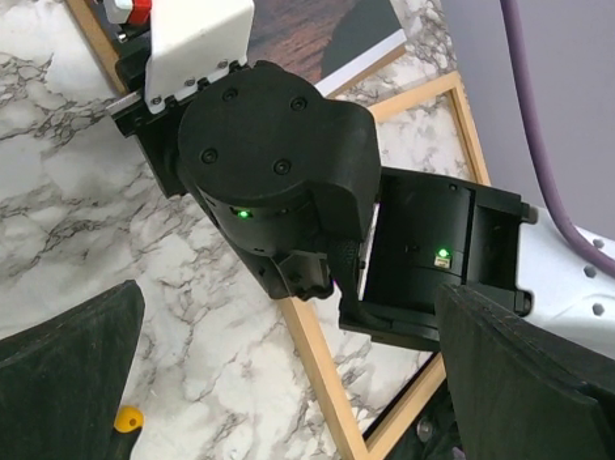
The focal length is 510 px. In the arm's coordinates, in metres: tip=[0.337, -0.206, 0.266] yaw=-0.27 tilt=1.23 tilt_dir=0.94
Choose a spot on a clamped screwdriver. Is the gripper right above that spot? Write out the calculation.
Clamped screwdriver: pixel (128, 424)
Spot straight below the gripper: (24, 320)
Error right in the picture ~ 0.068 m
Error up in the picture ~ -0.067 m
Picture right, in the arm's axes = (cos(yaw), sin(yaw)) = (cos(-0.27), sin(-0.27)) = (0.964, -0.267)
Picture up, in the arm's axes = (-sin(yaw), cos(yaw)) = (0.267, 0.964)
Move = error right * picture right + error up * picture up = 0.068 * (0.964, -0.267) + (-0.067) * (0.267, 0.964) = (0.048, -0.083) m
Target = tip + move = (0.337, -0.206) + (0.048, -0.083) = (0.385, -0.289) m
Distance to move = sqrt(0.048**2 + (-0.083)**2) = 0.096 m
Lined up (within 0.02 m)? 0.096 >= 0.02, so no
